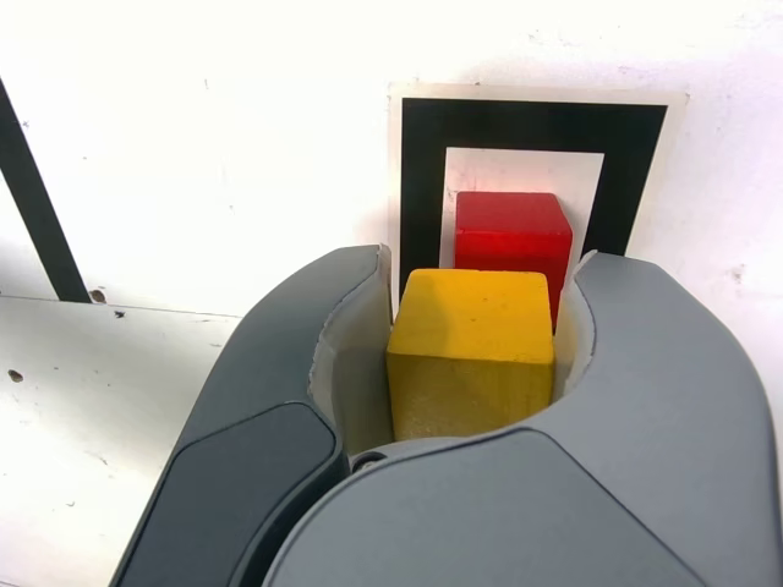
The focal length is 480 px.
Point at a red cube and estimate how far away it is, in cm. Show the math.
Pixel: (507, 231)
Edge pixels: (455, 255), (568, 260)
Apparent size = √((568 - 455)² + (260 - 255)²) = 113 px
Real size ≈ 3.9 cm
Distance from the camera = focal length · real size / apparent size = 480 · 3.9 / 113 = 16.6 cm
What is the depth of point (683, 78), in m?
0.169
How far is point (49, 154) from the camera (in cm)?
21.7
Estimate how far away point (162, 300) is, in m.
0.253
